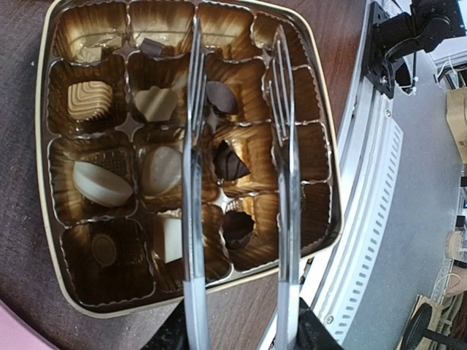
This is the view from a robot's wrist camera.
The chocolate at pixel (229, 167) is located 90 mm from the end effector's fingertips.
